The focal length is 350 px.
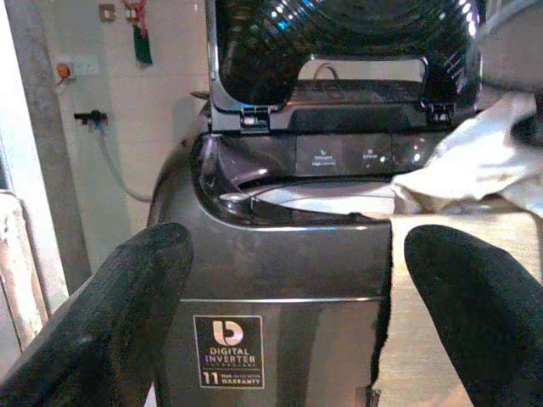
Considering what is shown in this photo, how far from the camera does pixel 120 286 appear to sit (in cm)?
6.5

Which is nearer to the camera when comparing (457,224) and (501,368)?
(501,368)

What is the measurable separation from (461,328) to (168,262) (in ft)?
0.223

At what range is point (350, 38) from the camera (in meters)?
0.512

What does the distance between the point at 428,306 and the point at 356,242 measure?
4.91 inches

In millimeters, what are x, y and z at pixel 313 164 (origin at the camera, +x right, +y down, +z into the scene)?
(69, -74, 612)

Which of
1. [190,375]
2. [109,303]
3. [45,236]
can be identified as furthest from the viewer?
[190,375]

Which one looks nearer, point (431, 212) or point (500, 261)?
point (500, 261)

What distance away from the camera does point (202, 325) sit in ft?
0.724

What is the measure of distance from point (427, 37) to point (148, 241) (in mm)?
587

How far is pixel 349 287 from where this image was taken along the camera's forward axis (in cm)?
22.0

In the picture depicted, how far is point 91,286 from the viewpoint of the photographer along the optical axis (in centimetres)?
6.5

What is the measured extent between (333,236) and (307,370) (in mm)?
94

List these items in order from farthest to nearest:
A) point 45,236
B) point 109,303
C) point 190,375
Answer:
point 190,375 > point 45,236 > point 109,303

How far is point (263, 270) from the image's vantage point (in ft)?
0.715

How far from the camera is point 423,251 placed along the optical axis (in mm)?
94

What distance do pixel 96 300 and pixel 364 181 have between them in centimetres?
63.0

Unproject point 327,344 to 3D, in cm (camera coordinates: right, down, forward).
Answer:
(3.5, 9.1, 22.8)

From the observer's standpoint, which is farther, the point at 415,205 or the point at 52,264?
the point at 415,205

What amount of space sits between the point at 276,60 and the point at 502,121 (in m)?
0.363

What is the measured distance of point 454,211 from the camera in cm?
23.7

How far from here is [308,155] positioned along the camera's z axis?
1.985 feet

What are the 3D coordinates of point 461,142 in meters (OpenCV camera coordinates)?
(0.143, -0.050, 0.262)
